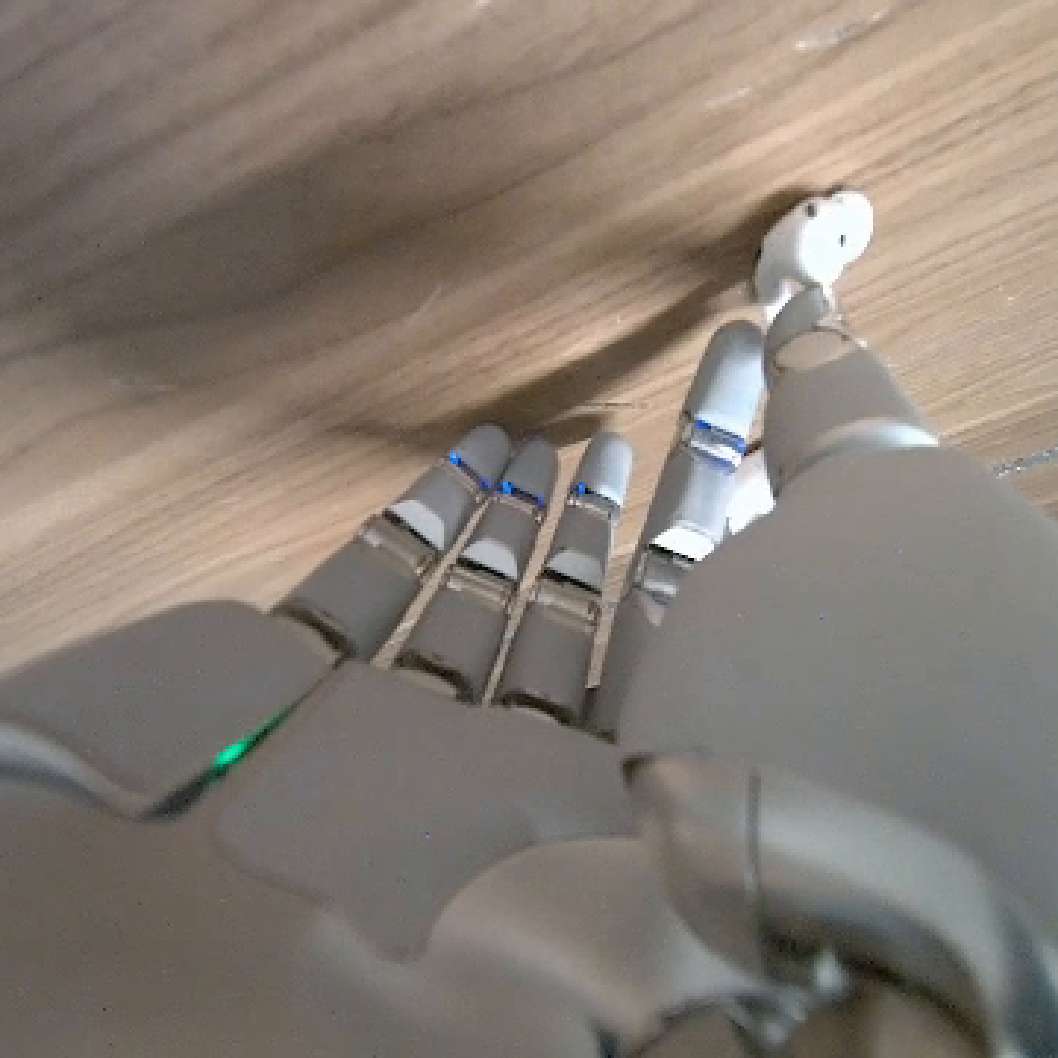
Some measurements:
Give your best guess for how wide the white airpod is. In millimeters, please. Just the number.
16

Tell me the distance between the camera and the white airpod. In millimeters, please. Just the number.
132

